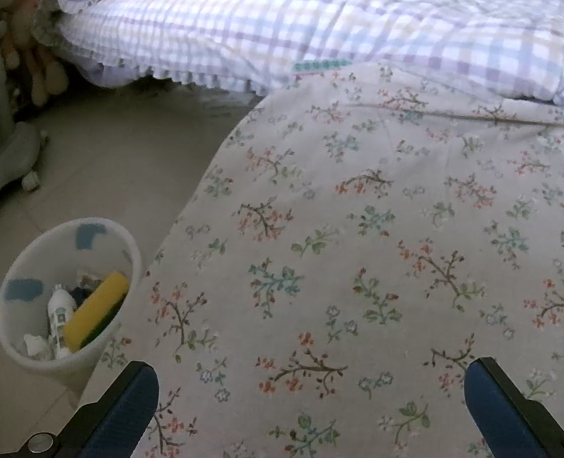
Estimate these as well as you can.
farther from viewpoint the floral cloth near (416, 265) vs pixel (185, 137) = Pixel (185, 137)
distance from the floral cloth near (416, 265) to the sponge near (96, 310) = 30 cm
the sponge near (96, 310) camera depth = 30 cm
